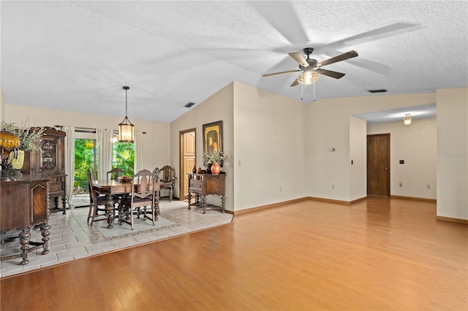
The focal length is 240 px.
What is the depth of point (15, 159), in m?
3.537
